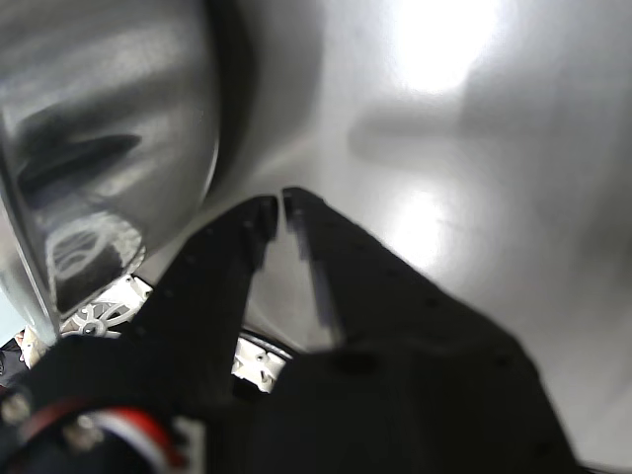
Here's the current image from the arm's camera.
Question: How much distance lies between the surface at [479, 185] and the surface at [473, 177], point to point? Report lengths in cm.
Answer: 0.3 centimeters.

Question: So how far away from us is the surface at [473, 177] in this picture? Report lengths in cm.
Answer: 12.5 centimeters.

Question: How much more distant from the viewpoint is the surface at [277, 56] than the surface at [599, 237]? Report lengths in cm.
Answer: 3.6 centimeters.

Question: please estimate depth for the surface at [479, 185]
Report lengths in cm.
Answer: 12.5 centimeters.

Question: So how far away from us is the surface at [126, 65] in this picture? Report lengths in cm.
Answer: 10.7 centimeters.

Question: Work out how far the surface at [537, 23] is from the camera's viewpoint. Report lengths in cm.
Answer: 8.6 centimeters.

Question: Depth estimate for the surface at [258, 146], please. Report lengths in cm.
Answer: 17.1 centimeters.

Question: Distance between the surface at [537, 23] and the surface at [599, 237] please
Report lengths in cm.
Answer: 6.7 centimeters.

